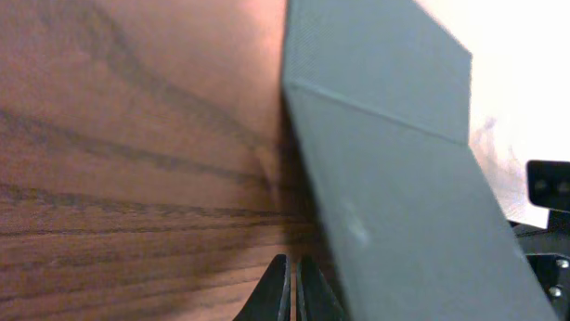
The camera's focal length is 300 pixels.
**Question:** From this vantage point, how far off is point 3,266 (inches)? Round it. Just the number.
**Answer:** 3

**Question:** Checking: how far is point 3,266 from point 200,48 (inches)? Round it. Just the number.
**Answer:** 3

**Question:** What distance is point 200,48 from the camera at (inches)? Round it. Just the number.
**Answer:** 4

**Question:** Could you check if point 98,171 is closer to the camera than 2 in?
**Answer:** no

